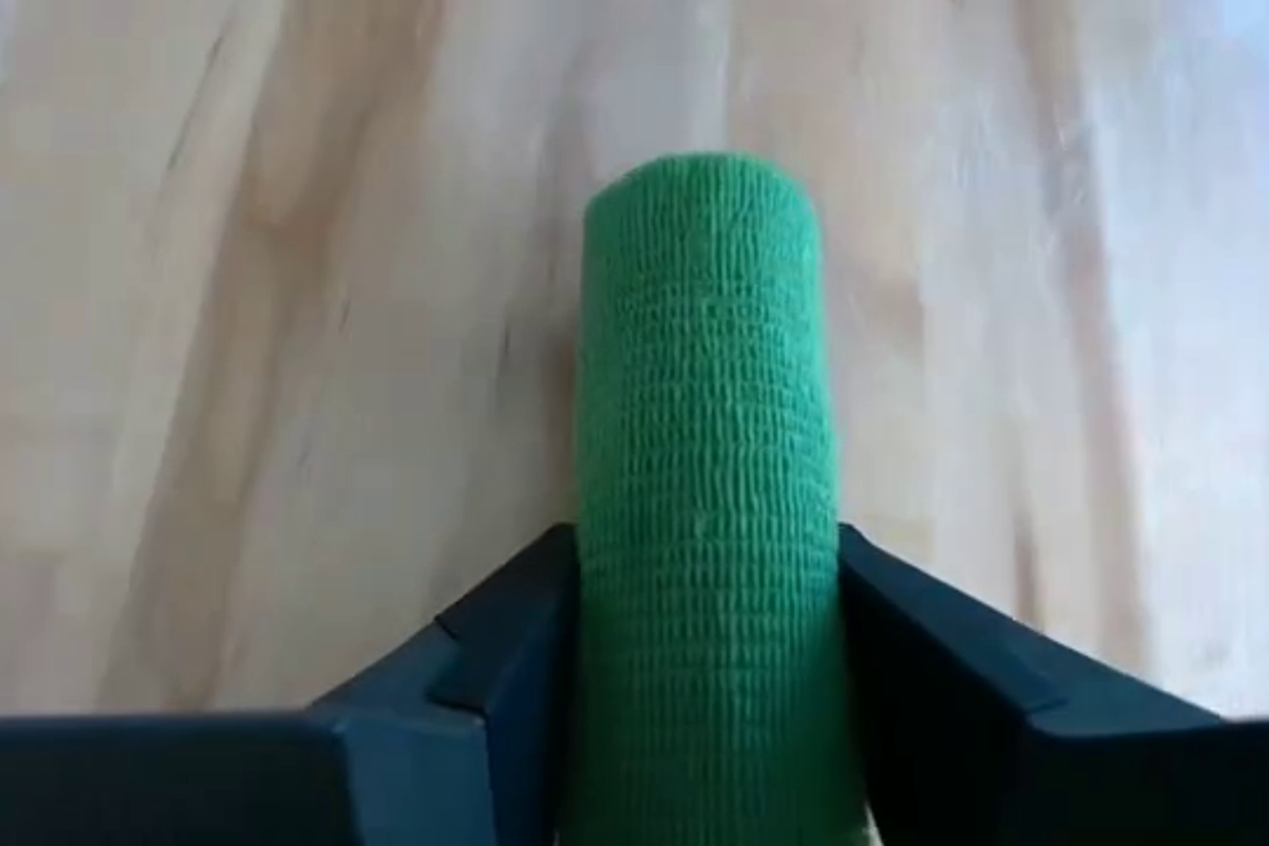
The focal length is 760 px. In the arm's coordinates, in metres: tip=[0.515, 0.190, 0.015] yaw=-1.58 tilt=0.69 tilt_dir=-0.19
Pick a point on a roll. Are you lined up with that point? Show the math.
Roll: pixel (706, 447)
Spot straight below the gripper: (705, 554)
Error right in the image ~ -0.005 m
Error up in the image ~ 0.009 m
Image right, in the arm's axes = (cos(yaw), sin(yaw)) = (cos(-1.58), sin(-1.58)) = (-0.009, -1.000)
Image up, in the arm's axes = (-sin(yaw), cos(yaw)) = (1.000, -0.009)
Move = error right * image right + error up * image up = -0.005 * (-0.009, -1.000) + 0.009 * (1.000, -0.009) = (0.009, 0.005) m
New position = tip + move = (0.515, 0.190) + (0.009, 0.005) = (0.524, 0.195) m
Length of the move = sqrt(0.009**2 + 0.005**2) = 0.010 m
Lined up (within 0.02 m)? 0.010 < 0.02, so yes
